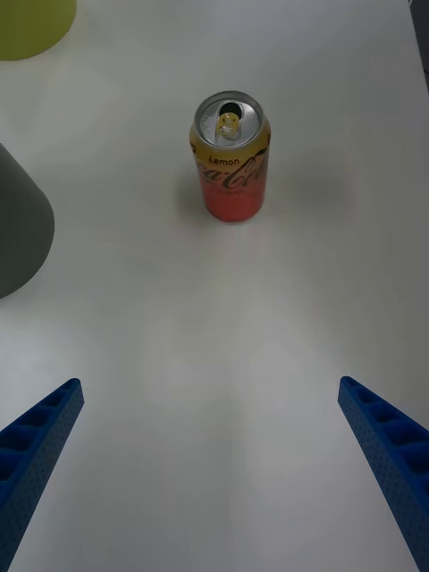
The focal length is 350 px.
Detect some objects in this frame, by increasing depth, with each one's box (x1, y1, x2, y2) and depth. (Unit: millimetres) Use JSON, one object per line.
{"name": "red and yellow can", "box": [189, 91, 271, 223], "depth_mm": 263}
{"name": "dark gray cup", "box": [0, 145, 55, 298], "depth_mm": 348}

